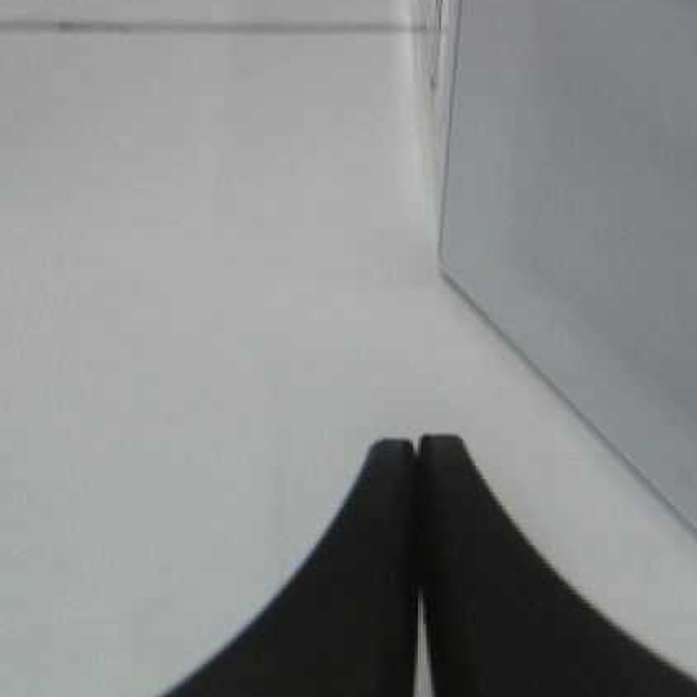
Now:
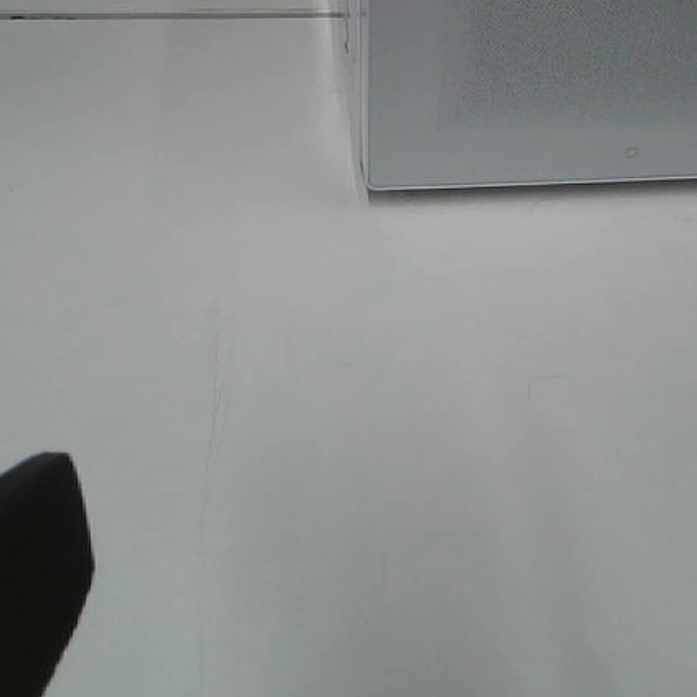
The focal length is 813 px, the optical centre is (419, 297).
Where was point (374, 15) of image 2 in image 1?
[479, 106]
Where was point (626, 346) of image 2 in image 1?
out of view
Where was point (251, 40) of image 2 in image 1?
[323, 63]
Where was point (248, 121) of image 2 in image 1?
[318, 171]
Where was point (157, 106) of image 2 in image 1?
[218, 149]
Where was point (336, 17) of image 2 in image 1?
[418, 32]
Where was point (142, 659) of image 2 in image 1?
out of view
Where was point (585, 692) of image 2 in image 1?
out of view
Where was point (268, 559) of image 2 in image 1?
out of view
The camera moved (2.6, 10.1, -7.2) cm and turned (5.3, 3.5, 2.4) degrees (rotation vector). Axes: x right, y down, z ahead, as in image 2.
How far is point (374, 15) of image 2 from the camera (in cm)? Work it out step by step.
In image 1: (479, 106)
Lens distortion: small
Without the rotation = (479, 106) rotated by (-5.3, -3.5, -2.4) degrees = (422, 183)
Shift in y = 183 - 15 = 168 px
Pixels from centre = 183 - 297 = -114 px
Depth = (focal length * move down - pixels from centre * move ahead) / shift = (813 * 10.1 - (-114) * (-7.2)) / 168 = (8211.3 - 820.8) / 168 = 7390.5 / 168 = 44.0 cm
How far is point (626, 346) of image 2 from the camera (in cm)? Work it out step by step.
In image 1: out of view, so can't triangulate
Depth by eye: about 46.9 cm
